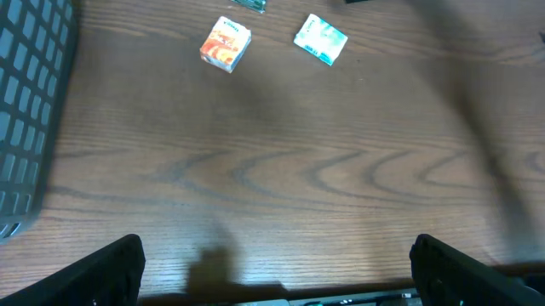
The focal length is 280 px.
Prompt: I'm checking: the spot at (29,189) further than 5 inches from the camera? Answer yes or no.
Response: yes

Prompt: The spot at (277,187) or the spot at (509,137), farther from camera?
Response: spot at (509,137)

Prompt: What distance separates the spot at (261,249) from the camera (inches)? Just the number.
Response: 15.4

